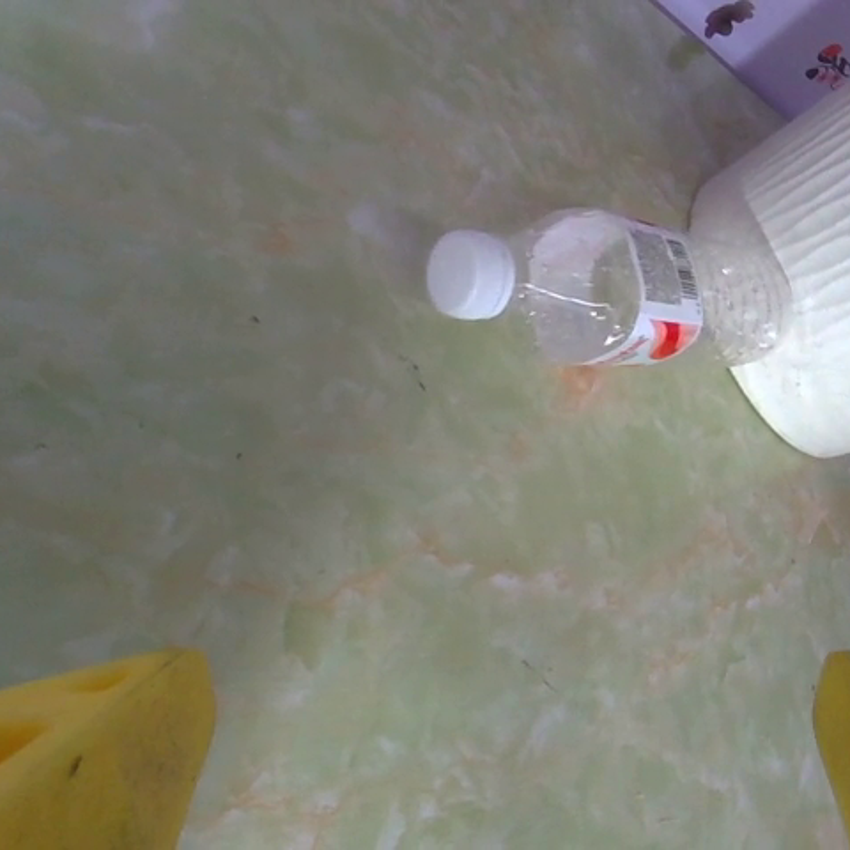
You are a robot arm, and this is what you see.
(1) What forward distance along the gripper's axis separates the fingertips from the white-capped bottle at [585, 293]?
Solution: Around 21.1 centimeters.
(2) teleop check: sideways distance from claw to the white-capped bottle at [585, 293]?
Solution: Right 2.8 centimeters.
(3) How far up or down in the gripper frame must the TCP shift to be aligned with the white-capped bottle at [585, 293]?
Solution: Down 2.1 centimeters.
